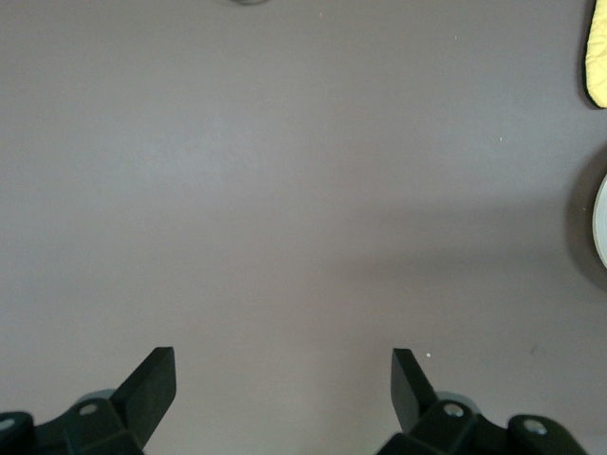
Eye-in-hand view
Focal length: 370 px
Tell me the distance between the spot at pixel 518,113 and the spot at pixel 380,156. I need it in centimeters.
roughly 23.6 centimeters
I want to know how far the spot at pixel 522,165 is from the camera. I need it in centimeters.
roughly 61.2 centimeters
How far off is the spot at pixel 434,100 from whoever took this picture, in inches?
roughly 23.6 inches
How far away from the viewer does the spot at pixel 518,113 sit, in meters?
roughly 0.600 meters
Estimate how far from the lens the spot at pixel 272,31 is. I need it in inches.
roughly 23.4 inches
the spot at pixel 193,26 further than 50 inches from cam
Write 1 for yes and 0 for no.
0
